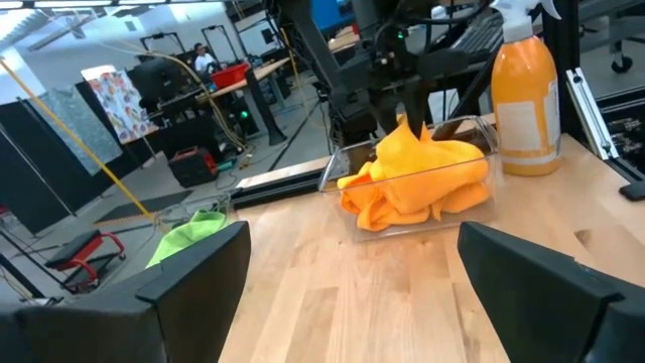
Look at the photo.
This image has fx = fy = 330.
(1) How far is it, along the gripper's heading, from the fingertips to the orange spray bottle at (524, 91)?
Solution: 35.6 cm.
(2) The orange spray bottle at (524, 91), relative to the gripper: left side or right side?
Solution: Right.
